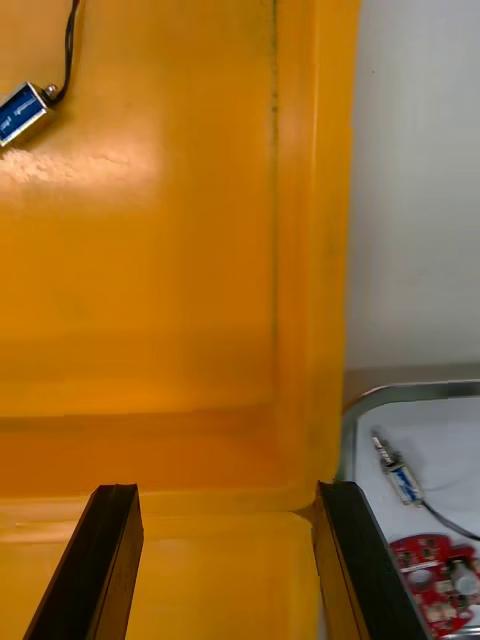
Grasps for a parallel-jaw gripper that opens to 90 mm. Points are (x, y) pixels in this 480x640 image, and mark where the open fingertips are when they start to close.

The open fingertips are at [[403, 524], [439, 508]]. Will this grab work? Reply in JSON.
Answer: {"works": false, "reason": "misses"}

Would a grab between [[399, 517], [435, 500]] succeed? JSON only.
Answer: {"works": false, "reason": "slips"}

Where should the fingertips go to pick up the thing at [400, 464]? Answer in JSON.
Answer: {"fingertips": [[377, 492], [426, 469]]}

